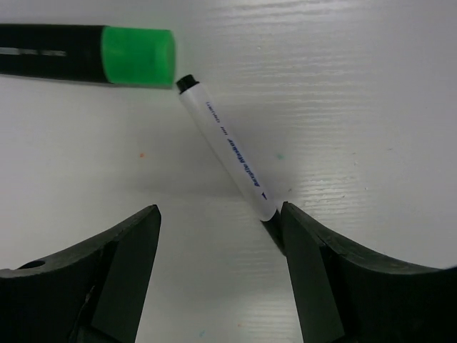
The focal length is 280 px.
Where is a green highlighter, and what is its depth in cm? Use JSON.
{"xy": [115, 55], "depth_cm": 13.4}
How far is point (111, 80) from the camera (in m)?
0.143
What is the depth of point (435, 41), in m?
0.142
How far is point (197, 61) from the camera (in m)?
0.151
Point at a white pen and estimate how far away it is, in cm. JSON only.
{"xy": [194, 96], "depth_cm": 15.0}
